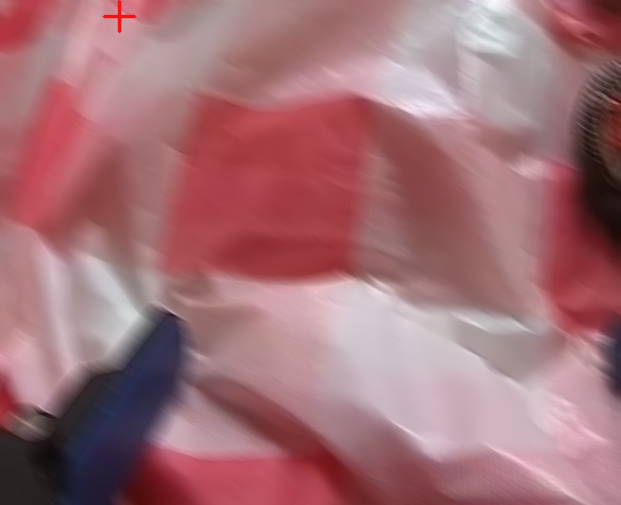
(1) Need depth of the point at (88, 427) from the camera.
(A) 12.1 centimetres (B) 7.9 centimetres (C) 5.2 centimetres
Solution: B
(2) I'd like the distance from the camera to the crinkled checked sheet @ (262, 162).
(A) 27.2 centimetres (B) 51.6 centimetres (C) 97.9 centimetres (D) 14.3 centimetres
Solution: D
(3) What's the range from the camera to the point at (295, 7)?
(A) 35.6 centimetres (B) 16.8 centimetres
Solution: B
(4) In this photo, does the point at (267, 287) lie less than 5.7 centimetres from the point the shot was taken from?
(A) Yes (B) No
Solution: B
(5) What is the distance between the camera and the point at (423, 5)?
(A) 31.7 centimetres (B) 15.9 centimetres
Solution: B
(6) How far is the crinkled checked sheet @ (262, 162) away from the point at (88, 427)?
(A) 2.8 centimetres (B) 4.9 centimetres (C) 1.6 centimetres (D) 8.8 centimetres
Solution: D
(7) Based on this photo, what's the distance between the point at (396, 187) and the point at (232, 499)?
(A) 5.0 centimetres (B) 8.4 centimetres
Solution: B
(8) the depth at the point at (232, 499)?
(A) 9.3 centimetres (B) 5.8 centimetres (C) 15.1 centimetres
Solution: A
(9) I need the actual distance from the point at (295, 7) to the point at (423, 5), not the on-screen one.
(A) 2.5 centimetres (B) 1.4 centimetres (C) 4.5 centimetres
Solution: C
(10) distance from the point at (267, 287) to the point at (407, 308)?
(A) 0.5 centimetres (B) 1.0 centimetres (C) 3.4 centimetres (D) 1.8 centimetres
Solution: C
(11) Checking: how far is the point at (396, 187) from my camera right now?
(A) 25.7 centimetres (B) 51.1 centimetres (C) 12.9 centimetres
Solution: C
